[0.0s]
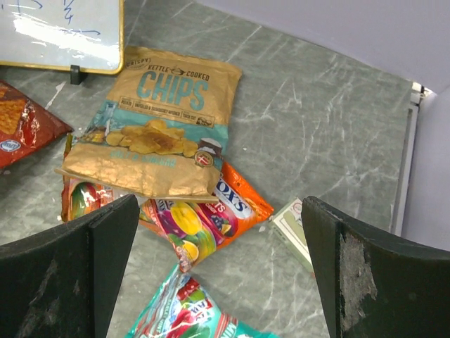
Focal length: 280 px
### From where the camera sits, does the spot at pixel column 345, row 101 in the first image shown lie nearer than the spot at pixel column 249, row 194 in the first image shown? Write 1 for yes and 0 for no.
0

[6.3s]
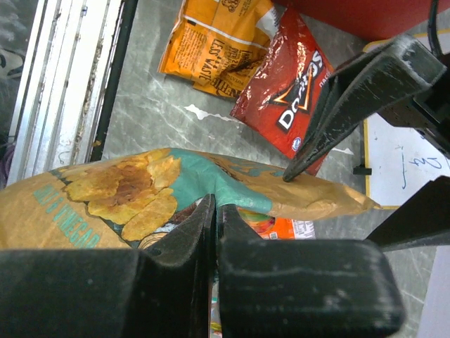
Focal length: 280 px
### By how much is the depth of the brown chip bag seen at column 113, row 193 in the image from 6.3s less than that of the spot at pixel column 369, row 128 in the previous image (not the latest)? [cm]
30.3 centimetres

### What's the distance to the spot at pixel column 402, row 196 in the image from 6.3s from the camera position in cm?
~49.7 centimetres

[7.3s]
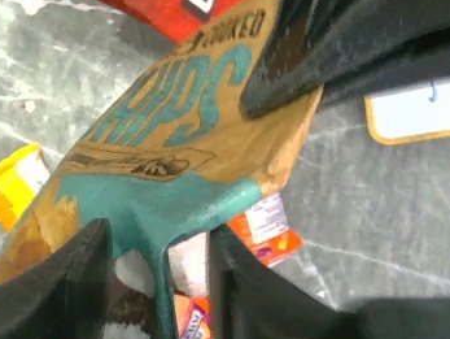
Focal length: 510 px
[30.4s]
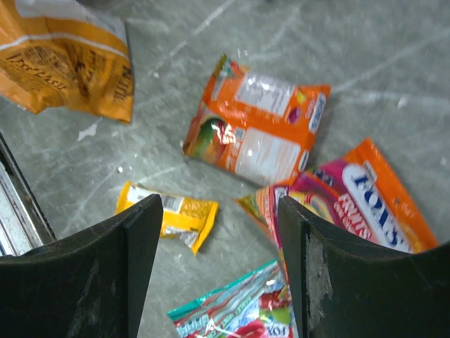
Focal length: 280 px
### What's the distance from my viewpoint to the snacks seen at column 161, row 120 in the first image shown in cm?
~43.8 centimetres

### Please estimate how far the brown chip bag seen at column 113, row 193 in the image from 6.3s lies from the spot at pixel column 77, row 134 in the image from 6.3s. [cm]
~25.1 centimetres

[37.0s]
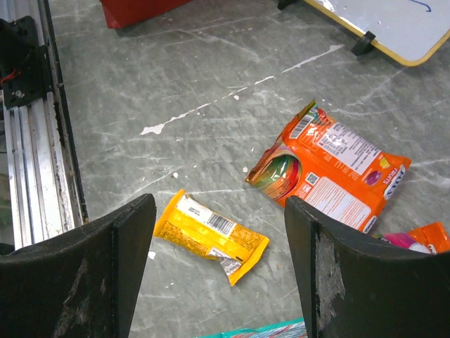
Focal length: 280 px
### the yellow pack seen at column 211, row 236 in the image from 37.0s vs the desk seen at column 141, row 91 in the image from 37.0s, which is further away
The desk

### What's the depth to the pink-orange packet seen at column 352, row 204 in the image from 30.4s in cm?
~27.1 centimetres

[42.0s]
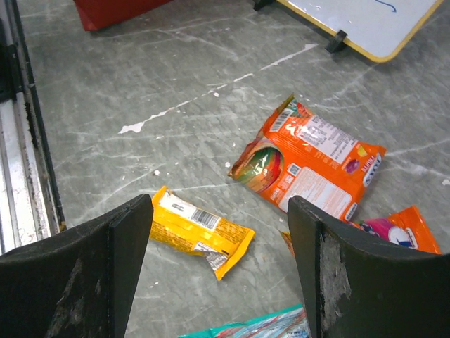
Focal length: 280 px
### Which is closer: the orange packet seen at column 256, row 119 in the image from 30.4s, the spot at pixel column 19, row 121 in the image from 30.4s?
The orange packet seen at column 256, row 119 in the image from 30.4s

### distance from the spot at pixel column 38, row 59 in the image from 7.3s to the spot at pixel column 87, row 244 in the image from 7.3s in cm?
~32.1 centimetres

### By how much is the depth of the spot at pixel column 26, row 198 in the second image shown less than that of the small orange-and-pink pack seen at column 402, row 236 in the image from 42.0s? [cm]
8.1 centimetres

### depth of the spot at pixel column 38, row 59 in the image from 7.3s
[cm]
~39.5 centimetres

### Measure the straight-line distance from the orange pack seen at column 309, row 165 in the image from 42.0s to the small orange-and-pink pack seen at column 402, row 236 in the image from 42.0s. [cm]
~12.1 centimetres

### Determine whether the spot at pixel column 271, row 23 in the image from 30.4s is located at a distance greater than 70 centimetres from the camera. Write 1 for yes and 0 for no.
0

